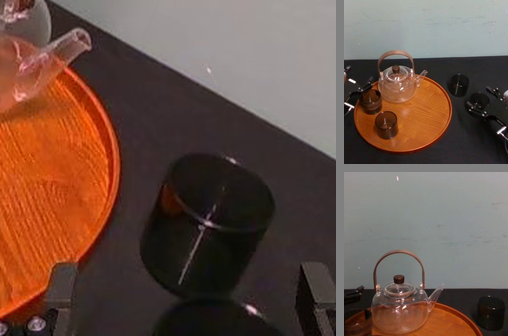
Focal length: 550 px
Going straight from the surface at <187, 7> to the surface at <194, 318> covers 337 millimeters.
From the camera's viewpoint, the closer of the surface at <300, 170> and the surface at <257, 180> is the surface at <257, 180>.
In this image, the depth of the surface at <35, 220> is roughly 325 millimeters.
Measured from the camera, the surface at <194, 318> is 267 millimeters away.
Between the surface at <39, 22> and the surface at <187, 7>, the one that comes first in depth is the surface at <39, 22>.
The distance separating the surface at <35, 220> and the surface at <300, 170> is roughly 232 millimeters.
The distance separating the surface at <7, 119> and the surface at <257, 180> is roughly 184 millimeters.
